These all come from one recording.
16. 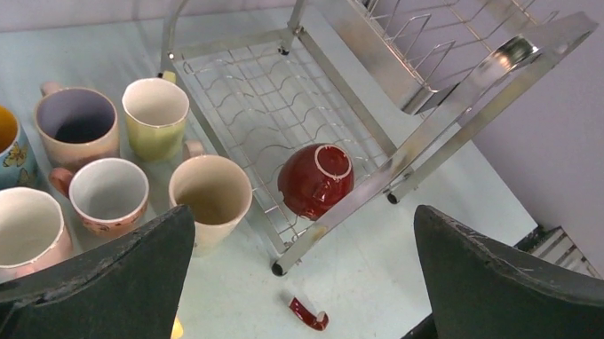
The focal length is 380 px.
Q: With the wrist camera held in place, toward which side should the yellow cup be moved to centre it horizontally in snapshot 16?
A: Right
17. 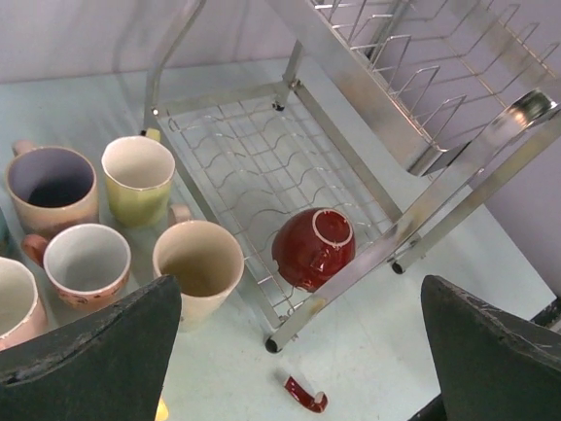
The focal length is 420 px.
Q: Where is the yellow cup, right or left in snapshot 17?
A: Left
